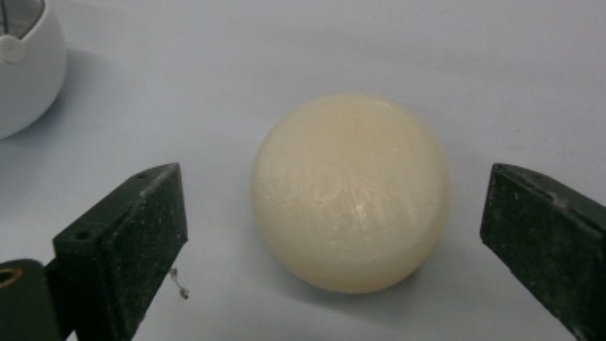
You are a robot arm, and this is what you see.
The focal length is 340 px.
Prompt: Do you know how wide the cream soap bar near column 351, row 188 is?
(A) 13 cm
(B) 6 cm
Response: (B) 6 cm

